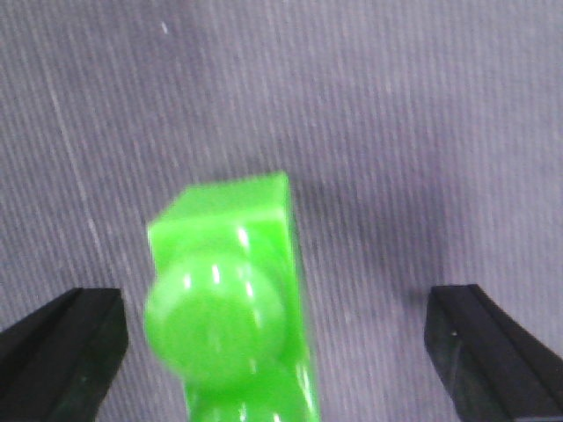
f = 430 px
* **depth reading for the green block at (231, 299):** 7 cm
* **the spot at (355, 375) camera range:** 13 cm
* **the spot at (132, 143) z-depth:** 11 cm
